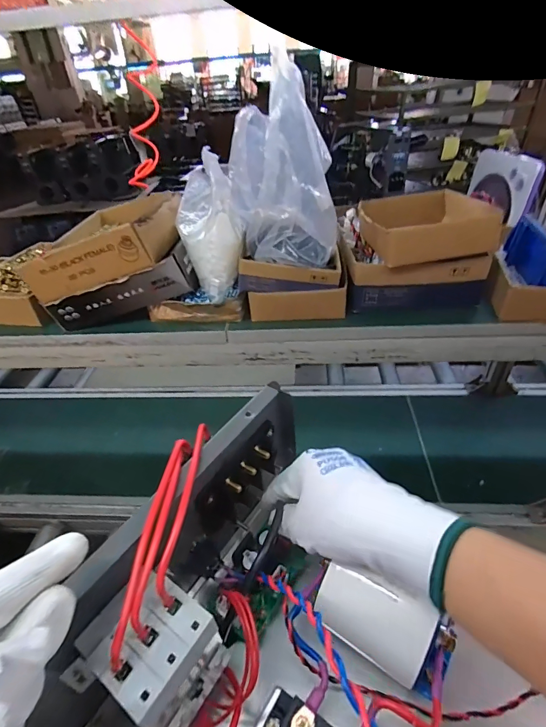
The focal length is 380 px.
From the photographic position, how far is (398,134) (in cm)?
162.2

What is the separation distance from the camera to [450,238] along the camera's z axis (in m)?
0.445

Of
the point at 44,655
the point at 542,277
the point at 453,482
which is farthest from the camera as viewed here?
the point at 453,482

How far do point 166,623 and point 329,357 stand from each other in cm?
38.1

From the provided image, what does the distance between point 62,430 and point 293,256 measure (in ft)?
2.885

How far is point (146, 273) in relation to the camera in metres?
0.479

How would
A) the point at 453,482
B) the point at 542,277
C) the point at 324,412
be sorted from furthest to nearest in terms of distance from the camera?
1. the point at 324,412
2. the point at 453,482
3. the point at 542,277

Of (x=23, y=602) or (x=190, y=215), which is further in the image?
(x=190, y=215)

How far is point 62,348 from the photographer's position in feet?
1.782

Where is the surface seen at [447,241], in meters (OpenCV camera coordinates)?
(0.207, -0.145, 0.447)

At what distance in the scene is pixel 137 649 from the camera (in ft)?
0.649

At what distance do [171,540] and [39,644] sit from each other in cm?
7.1

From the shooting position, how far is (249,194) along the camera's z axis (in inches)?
19.21

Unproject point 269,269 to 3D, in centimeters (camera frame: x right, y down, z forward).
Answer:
(-0.4, -11.8, 47.3)

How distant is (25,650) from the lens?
5.82 inches

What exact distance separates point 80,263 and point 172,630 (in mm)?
414

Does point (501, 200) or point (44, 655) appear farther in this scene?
point (501, 200)

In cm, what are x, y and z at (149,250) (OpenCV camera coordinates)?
(-15.2, -14.0, 46.6)

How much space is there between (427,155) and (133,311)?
2525 mm

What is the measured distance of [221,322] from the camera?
20.62 inches

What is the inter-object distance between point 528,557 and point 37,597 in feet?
0.731

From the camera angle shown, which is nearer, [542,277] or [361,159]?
[542,277]

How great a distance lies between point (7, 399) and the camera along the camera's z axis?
1108 mm
